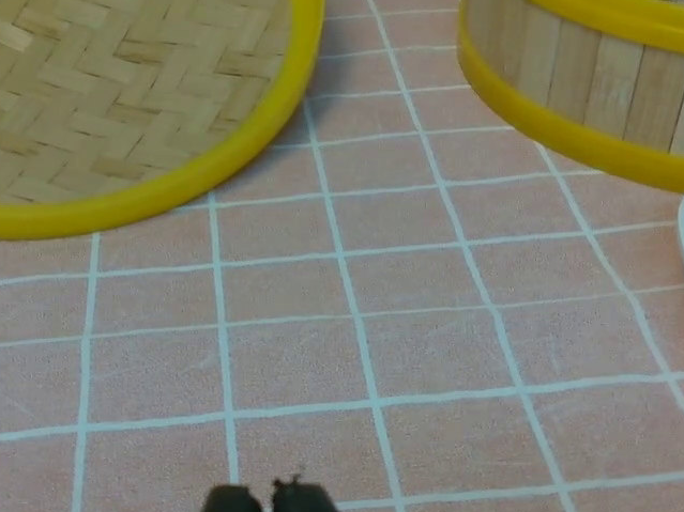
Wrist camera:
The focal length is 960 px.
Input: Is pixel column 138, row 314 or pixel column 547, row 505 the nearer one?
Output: pixel column 547, row 505
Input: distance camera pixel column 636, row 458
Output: around 12 inches
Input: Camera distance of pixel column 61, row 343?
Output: around 13 inches
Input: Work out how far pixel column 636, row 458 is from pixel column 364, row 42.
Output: around 11 inches
